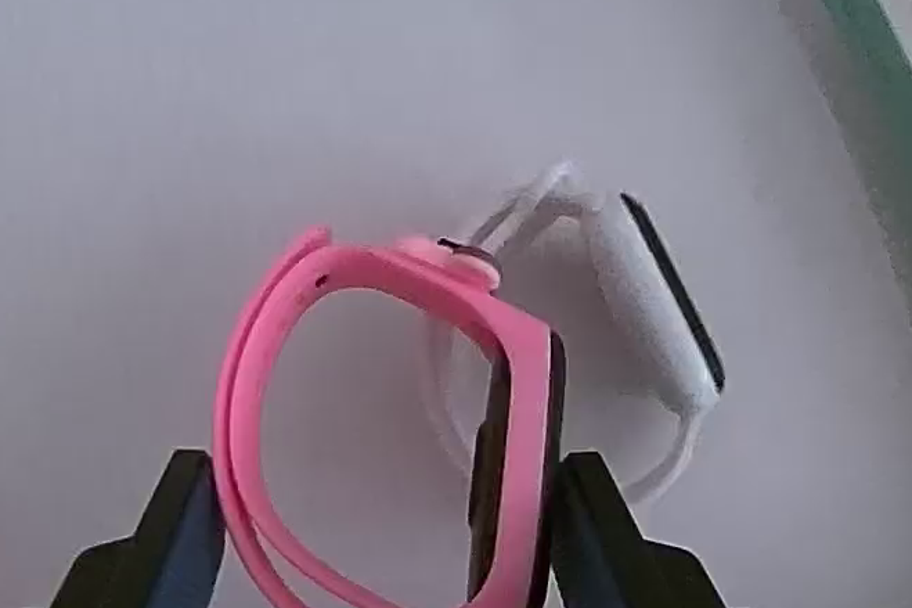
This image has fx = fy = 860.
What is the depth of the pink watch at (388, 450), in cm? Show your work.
Real size ~ 4.7 cm
Endpoints: (213, 434), (549, 466)
Apparent size = sqrt((549 - 213)**2 + (466 - 434)**2) = 338 px
Depth = focal length * real size / apparent size = 860 * 4.7 / 338 = 12.0 cm
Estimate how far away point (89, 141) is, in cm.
18.2
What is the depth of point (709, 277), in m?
0.160
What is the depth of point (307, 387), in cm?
16.2
